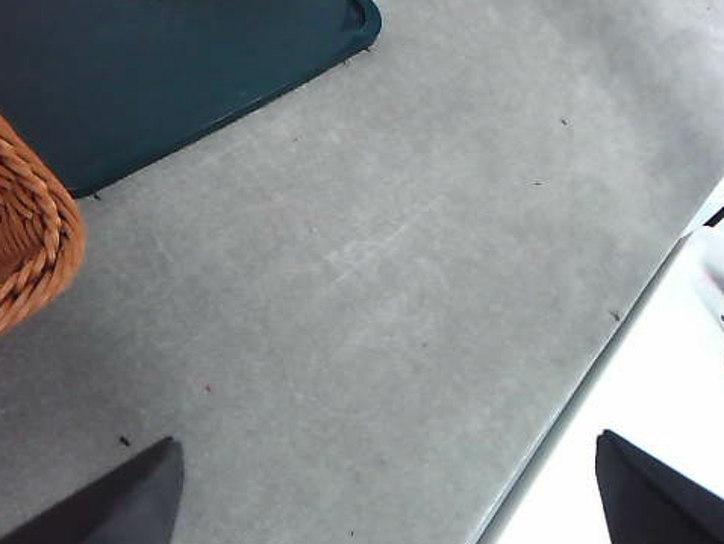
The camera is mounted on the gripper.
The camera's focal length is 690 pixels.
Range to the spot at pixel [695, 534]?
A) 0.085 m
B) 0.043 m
A
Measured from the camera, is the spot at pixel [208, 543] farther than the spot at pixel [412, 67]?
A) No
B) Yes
A
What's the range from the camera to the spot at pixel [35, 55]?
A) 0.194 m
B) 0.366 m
B
